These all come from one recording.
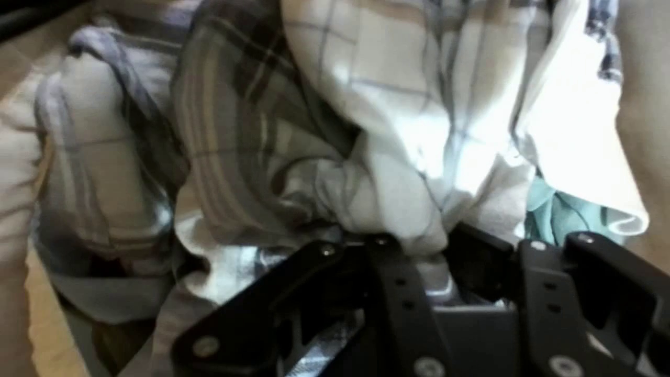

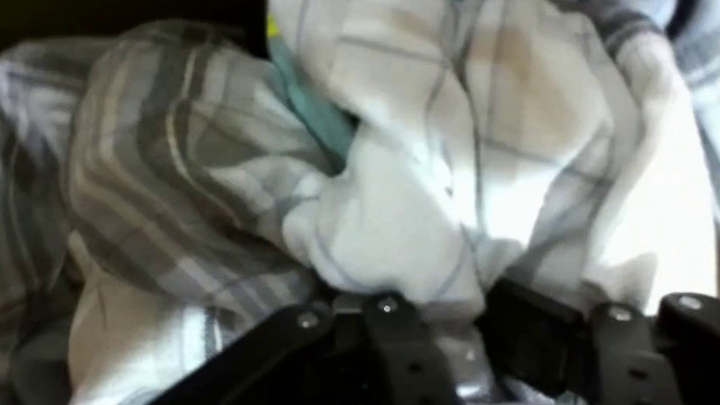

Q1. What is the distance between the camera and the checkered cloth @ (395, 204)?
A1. about 5.2 in

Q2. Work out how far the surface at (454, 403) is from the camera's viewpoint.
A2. about 3.5 in

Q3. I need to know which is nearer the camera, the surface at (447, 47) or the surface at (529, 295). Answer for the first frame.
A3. the surface at (529, 295)

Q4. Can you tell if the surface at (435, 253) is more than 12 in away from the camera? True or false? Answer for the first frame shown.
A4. false

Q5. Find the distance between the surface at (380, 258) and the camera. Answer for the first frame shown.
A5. about 4.5 in

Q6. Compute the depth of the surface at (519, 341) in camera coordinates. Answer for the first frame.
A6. about 3.1 in

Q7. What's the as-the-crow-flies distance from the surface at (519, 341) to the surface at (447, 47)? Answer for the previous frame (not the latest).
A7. about 3.5 in

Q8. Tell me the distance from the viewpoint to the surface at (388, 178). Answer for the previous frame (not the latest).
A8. about 4.6 in

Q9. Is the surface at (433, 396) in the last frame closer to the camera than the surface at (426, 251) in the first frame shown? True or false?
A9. true

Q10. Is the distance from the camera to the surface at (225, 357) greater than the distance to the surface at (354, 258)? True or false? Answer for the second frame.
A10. false

